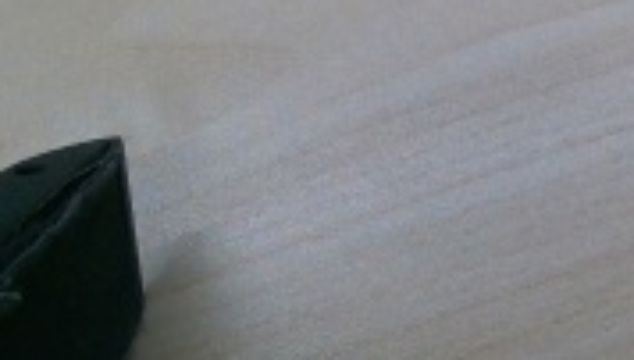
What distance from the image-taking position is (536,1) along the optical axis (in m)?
0.112

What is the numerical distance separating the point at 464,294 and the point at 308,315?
2.0cm

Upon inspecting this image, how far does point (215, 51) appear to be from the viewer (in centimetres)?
11.6

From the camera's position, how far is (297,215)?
105 millimetres

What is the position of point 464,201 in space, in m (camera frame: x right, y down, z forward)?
(0.020, 0.003, 0.102)

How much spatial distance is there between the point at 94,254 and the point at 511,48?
63 millimetres

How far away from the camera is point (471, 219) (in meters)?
0.101

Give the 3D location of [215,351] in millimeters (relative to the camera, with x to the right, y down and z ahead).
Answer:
(-12, 21, 100)

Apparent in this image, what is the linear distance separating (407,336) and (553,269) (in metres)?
0.020

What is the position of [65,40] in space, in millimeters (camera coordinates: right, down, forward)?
(-36, -21, 121)

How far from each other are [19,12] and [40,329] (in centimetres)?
6.6

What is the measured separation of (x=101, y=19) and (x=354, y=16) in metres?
0.038

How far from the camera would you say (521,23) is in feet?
0.364

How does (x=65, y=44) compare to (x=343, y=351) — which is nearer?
(x=343, y=351)

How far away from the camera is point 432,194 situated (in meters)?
0.103

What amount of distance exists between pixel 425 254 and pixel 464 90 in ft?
0.081

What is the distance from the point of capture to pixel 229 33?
0.385 feet

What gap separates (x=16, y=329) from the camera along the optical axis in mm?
72

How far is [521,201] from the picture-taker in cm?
10.0

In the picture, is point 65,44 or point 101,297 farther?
point 65,44
